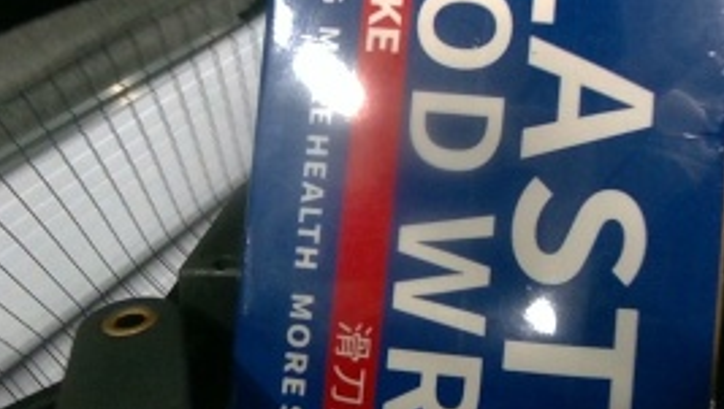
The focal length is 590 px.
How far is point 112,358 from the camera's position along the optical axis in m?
0.062

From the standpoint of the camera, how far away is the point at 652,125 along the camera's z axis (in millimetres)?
57

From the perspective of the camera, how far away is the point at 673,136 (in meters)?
0.057

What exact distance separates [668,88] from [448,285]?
2.9cm

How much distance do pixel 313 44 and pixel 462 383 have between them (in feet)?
0.121

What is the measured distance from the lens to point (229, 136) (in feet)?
1.383

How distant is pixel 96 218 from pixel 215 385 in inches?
13.59

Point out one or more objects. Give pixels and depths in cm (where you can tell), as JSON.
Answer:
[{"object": "basket mesh", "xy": [47, 201]}, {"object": "box", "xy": [494, 190], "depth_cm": 5.8}]

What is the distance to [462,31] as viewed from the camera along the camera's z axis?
58 millimetres

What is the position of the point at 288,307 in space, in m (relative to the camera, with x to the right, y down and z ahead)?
(-0.007, 0.010, 0.060)

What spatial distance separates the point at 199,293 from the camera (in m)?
0.072

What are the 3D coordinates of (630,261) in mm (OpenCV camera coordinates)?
(27, 6, 57)

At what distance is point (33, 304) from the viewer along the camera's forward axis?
0.355 meters

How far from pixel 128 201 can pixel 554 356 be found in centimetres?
37.6

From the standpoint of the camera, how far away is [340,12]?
59mm
